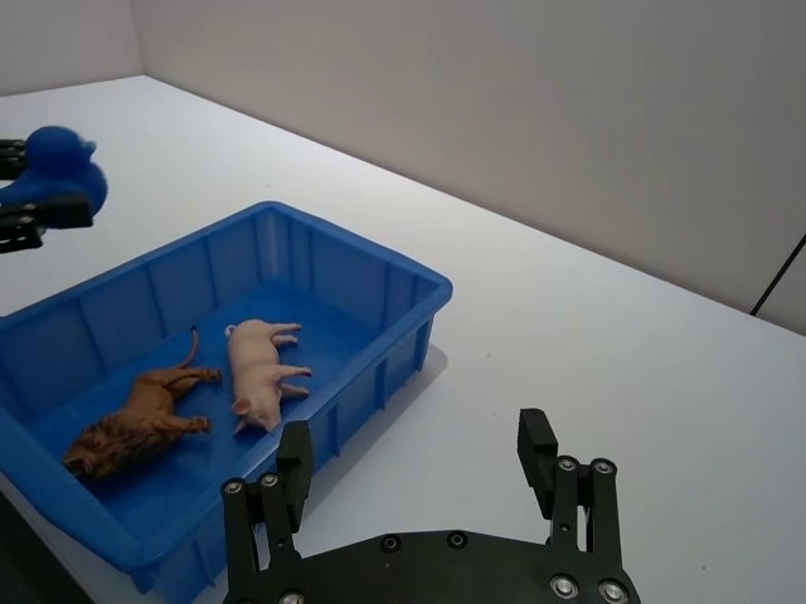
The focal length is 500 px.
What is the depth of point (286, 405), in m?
0.33
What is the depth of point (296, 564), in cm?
11.3
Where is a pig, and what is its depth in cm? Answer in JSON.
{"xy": [258, 369], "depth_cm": 31.8}
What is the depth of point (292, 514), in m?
0.14
